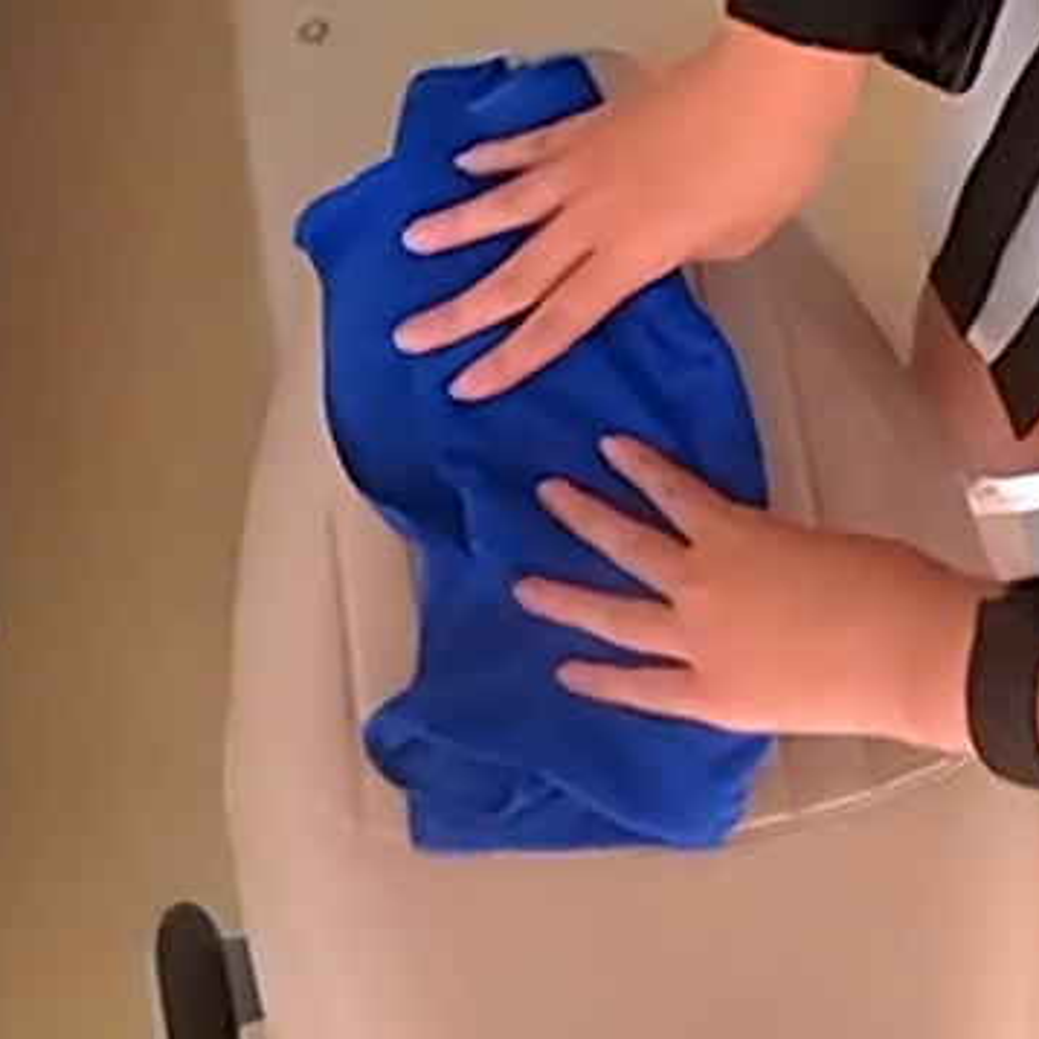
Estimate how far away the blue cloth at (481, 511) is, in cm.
61.1
